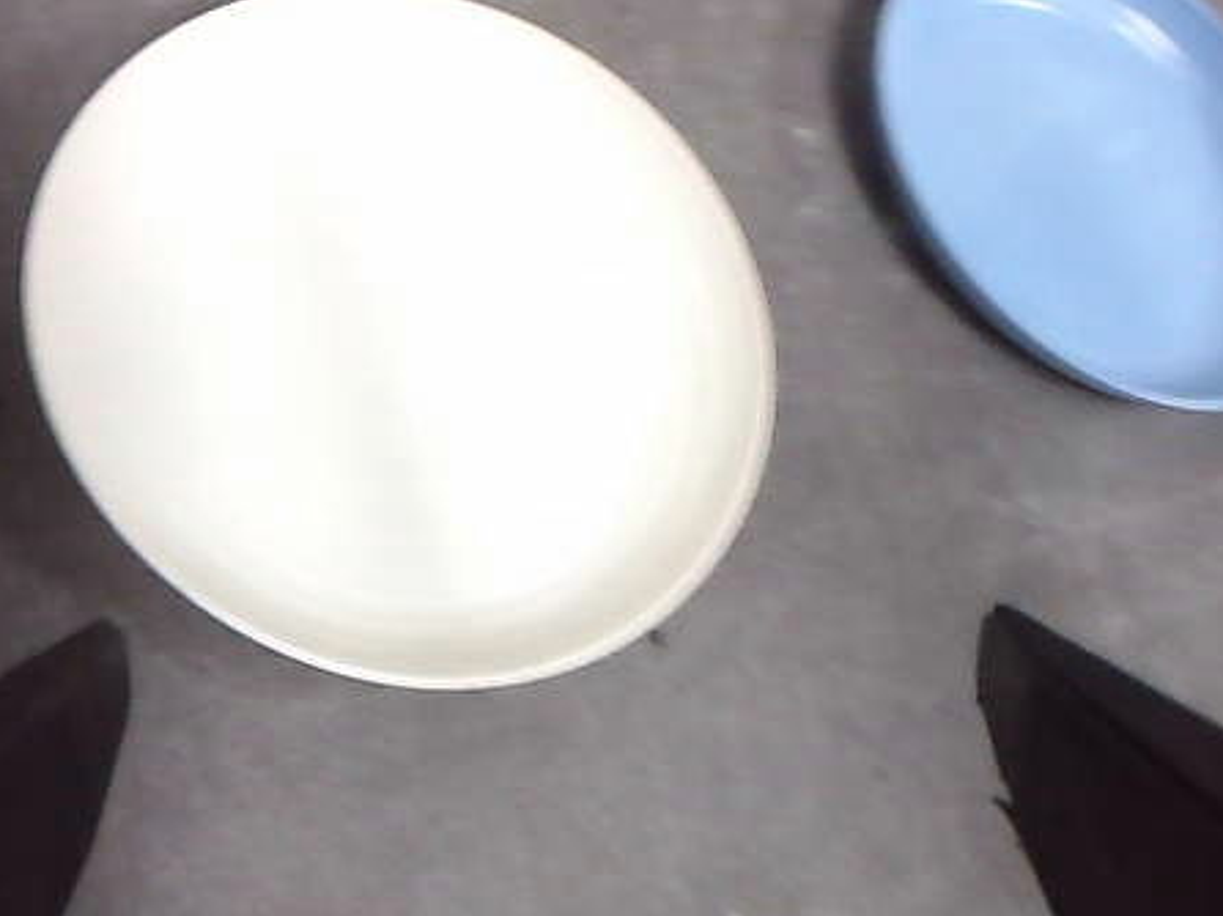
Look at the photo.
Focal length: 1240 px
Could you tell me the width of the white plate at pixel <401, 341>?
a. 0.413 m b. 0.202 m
b
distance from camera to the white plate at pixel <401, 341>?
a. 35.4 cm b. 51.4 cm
a
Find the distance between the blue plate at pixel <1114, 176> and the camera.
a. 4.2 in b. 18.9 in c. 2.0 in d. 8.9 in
b
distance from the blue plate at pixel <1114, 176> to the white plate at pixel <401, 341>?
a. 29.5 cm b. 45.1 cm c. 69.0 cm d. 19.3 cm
a
